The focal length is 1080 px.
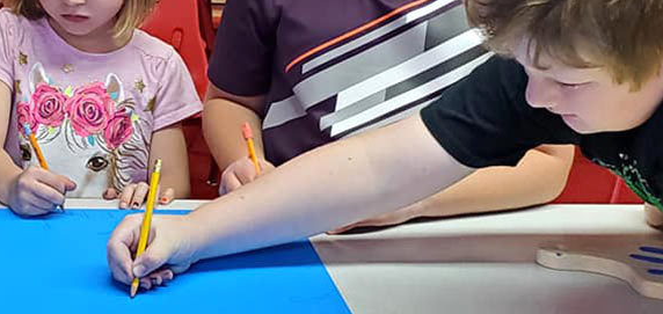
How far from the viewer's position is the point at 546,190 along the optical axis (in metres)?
1.27

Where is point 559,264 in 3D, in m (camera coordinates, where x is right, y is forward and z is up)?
(0.22, 1.10, -0.10)

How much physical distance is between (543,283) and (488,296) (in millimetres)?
70

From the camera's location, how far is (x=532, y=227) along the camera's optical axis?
1210 millimetres

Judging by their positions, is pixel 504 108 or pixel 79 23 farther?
pixel 79 23

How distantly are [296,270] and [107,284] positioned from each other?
0.18 meters

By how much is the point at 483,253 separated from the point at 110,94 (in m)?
0.69

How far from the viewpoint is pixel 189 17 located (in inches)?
87.8

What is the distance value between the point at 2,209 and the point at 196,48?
1.17 metres

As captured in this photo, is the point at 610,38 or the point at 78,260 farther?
the point at 78,260

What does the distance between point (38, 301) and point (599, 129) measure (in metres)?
0.49

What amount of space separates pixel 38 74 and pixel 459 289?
0.80 m

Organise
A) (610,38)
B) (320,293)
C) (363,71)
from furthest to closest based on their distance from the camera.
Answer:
(363,71) > (320,293) > (610,38)

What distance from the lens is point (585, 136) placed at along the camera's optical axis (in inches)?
41.0

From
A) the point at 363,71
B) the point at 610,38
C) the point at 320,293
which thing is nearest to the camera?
the point at 610,38

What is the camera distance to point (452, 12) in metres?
1.36

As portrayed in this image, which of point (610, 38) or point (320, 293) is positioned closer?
point (610, 38)

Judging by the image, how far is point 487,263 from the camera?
3.59 ft

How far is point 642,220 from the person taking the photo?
125 centimetres

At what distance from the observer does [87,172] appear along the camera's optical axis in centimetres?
158

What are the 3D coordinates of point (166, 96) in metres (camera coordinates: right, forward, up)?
(-0.25, 1.62, 0.09)

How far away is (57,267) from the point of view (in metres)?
0.99

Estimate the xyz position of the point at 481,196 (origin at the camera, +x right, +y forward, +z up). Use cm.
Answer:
(16, 123, -4)
